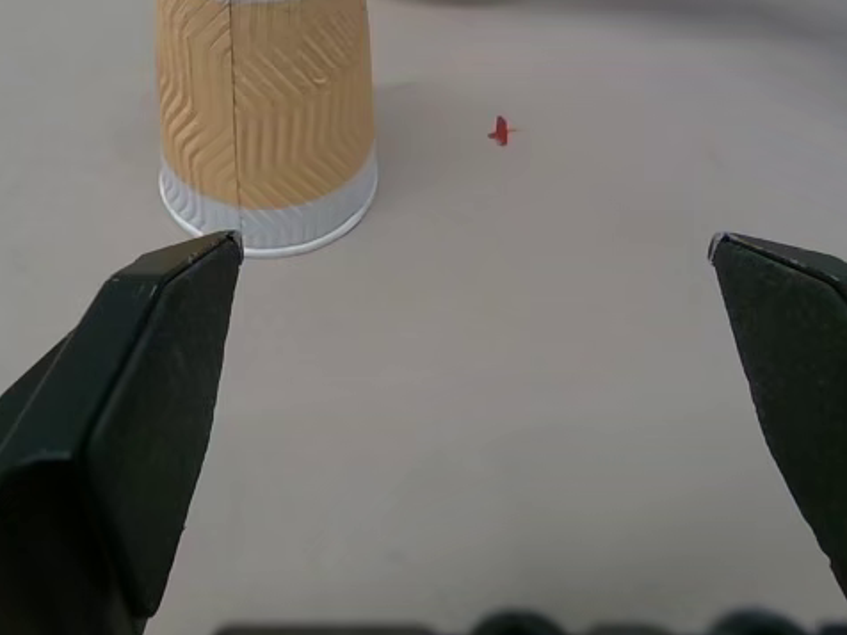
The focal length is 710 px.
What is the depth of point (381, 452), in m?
0.177
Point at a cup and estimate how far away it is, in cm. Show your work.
Position in the image: (264, 75)
Opposite edges: (156, 71), (368, 66)
Size in pixels = √((368 - 156)² + (71 - 66)²) = 212 px
Actual size ≈ 5.8 cm
Depth = focal length · actual size / size in pixels = 710 · 5.8 / 212 = 19.4 cm
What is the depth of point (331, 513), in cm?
16.5
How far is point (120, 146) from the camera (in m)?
0.241
